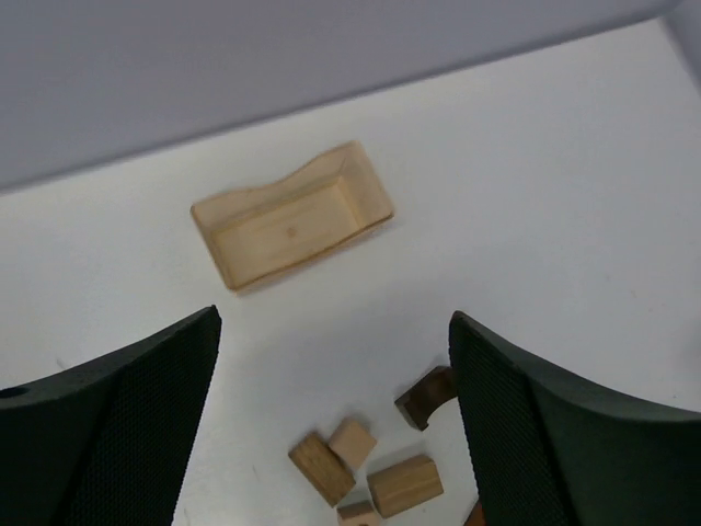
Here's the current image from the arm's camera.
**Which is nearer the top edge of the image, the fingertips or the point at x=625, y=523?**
The fingertips.

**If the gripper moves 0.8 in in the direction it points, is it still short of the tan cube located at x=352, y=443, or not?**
Yes.

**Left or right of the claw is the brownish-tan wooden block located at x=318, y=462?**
left

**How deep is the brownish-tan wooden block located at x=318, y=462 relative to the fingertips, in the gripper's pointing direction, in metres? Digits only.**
0.021

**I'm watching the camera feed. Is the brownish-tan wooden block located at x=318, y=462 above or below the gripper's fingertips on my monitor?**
Below.

